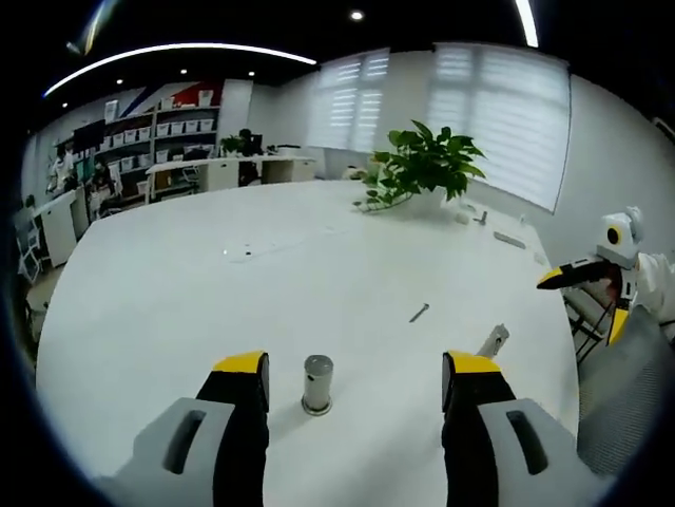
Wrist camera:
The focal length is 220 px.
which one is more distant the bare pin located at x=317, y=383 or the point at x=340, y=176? The point at x=340, y=176.
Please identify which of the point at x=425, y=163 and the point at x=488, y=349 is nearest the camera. The point at x=488, y=349.
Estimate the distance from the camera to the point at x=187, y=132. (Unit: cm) 318.5 cm.
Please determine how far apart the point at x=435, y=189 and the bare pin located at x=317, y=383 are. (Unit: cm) 73.9 cm.
